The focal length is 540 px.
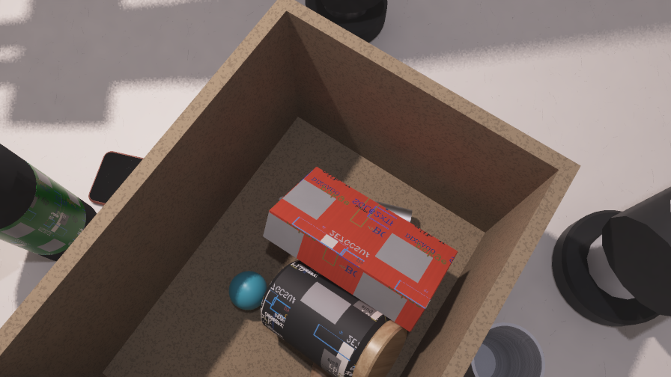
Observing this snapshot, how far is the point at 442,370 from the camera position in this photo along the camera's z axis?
0.402 meters

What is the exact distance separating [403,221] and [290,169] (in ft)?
0.576

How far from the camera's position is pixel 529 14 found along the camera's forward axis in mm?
754

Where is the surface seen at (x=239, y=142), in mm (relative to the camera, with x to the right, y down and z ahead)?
(-100, -48, 568)

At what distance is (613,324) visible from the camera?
601 mm

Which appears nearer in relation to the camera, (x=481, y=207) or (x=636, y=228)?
(x=636, y=228)

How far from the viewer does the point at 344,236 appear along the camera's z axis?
528 mm

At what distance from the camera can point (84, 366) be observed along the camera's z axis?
0.541 metres

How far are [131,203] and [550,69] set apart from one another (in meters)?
0.563

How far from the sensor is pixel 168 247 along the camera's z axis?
1.829 feet

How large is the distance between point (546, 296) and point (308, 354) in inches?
11.47

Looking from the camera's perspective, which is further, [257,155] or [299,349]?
[257,155]

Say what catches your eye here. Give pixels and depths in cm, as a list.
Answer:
- box (360, 246): 52.5 cm
- jar (330, 324): 51.5 cm
- ball (247, 290): 58.3 cm

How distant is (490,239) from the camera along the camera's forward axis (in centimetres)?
57.7

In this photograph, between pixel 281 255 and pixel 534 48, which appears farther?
pixel 534 48

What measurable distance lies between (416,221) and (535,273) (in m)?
0.151

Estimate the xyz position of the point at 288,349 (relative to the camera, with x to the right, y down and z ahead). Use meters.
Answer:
(-0.052, 0.180, 0.605)

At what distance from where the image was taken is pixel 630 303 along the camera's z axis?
1.955 ft
